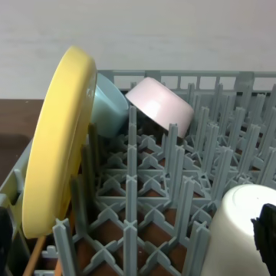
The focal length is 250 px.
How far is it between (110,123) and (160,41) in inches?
10.30

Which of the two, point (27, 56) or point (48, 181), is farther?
point (27, 56)

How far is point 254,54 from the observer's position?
558 millimetres

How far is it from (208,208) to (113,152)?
6.67 inches

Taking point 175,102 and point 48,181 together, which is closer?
point 48,181

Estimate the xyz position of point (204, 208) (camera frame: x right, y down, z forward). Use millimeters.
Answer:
(81, 87, 307)

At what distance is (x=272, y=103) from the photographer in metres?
0.50

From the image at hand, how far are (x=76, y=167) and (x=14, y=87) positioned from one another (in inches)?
17.53

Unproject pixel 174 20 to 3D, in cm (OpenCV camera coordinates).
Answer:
(7.6, -24.7, 52.1)

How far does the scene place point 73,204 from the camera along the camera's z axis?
247mm

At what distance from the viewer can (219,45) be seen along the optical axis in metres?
0.55

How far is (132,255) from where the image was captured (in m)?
0.20

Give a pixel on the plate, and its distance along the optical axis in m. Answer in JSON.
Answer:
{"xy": [59, 138], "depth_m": 0.167}

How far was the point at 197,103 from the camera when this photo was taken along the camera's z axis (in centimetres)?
50.2

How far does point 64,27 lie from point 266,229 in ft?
1.79

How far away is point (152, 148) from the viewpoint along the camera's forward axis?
16.76 inches

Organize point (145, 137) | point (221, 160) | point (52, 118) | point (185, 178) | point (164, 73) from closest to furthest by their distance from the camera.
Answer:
point (52, 118), point (185, 178), point (221, 160), point (145, 137), point (164, 73)

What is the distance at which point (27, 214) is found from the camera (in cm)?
17.2
